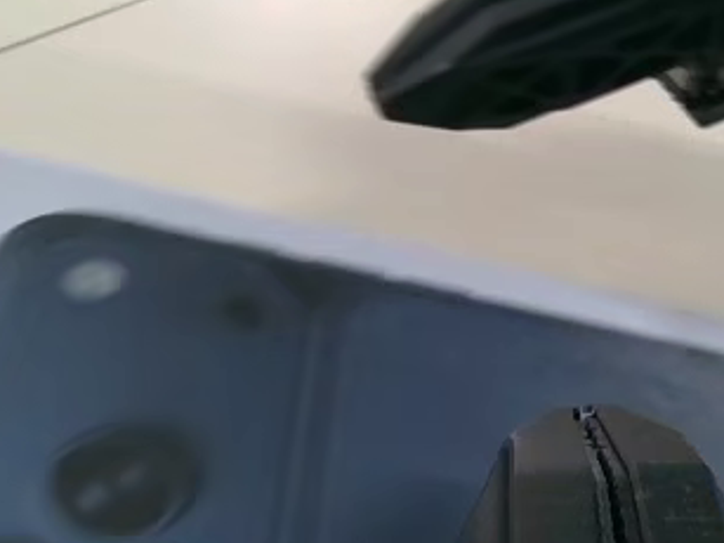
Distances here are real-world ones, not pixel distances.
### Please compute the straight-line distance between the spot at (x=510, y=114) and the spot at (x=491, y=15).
2.1 cm.

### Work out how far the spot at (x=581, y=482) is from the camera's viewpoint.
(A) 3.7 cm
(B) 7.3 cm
(B)

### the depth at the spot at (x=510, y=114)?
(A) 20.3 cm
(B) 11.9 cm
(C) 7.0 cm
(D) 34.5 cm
(A)

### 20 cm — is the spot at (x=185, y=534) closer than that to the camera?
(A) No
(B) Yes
(B)

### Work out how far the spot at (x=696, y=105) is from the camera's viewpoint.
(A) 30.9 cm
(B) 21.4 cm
(B)

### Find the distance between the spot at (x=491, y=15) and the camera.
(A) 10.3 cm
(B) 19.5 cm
(B)

